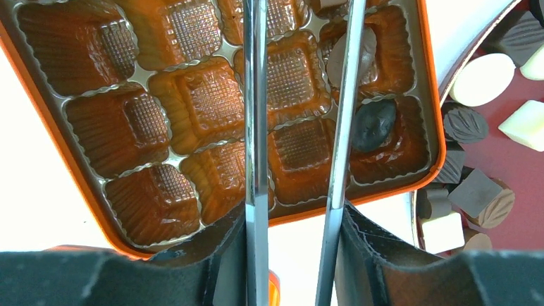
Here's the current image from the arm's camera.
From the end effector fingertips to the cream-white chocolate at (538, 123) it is 160 millimeters.
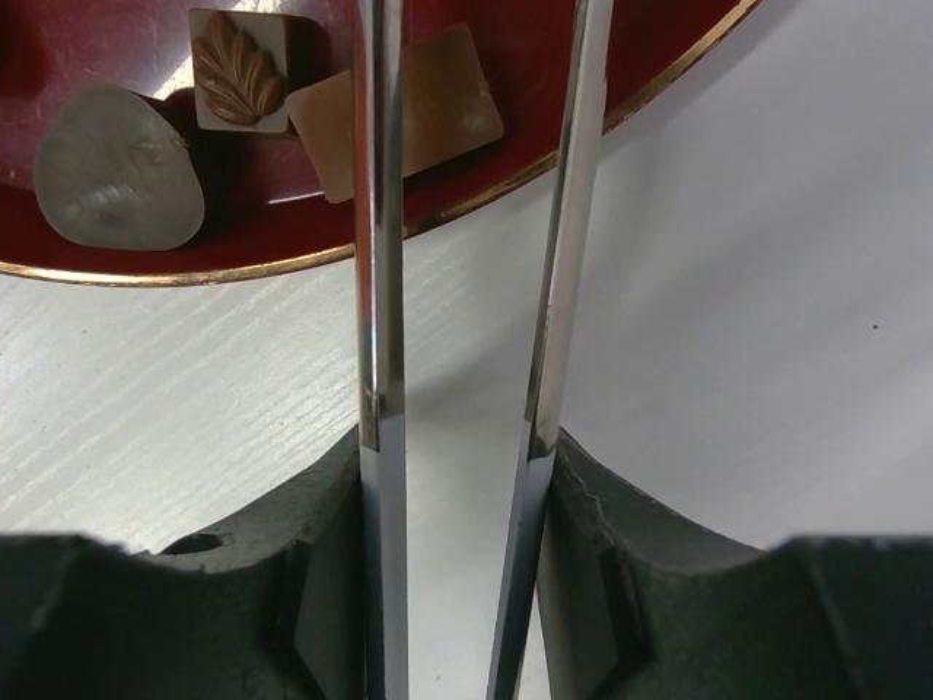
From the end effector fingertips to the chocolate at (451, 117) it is 69 millimeters.
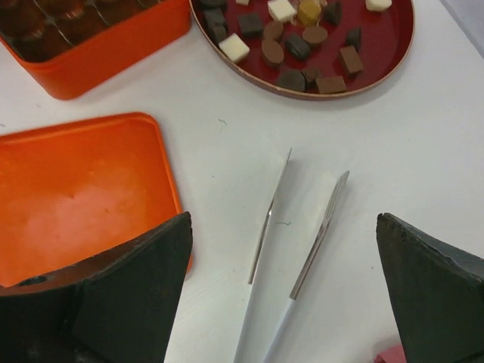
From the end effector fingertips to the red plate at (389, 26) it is 413 millimeters.
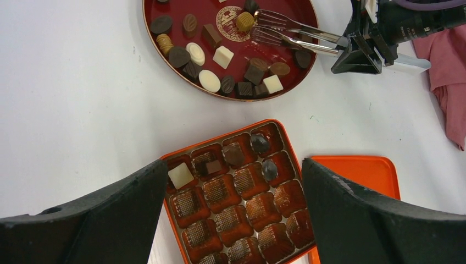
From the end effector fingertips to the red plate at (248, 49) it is 307 millimeters.
